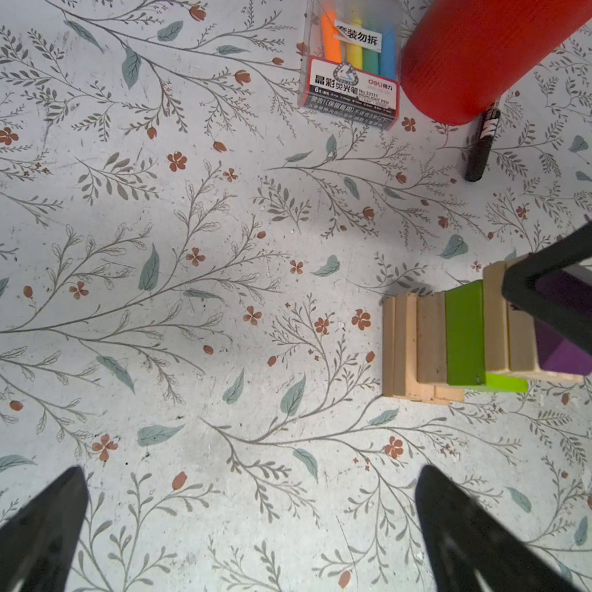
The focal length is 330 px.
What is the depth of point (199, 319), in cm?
25.4
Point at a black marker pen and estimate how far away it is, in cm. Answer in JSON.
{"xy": [483, 143], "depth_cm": 33.1}
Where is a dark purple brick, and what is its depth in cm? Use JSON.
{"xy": [566, 356], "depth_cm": 16.6}
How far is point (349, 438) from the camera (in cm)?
25.6
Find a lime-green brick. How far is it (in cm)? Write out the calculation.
Position in the image: (466, 333)
Opposite edges: (446, 291), (491, 390)
Size in the image = √((491 − 446)² + (390 − 291)²) = 109 px
Physical size ≈ 6.5 cm
Distance from the camera = focal length × physical size ÷ size in the image = 330 × 6.5 ÷ 109 = 19.7 cm
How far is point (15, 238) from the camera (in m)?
0.241
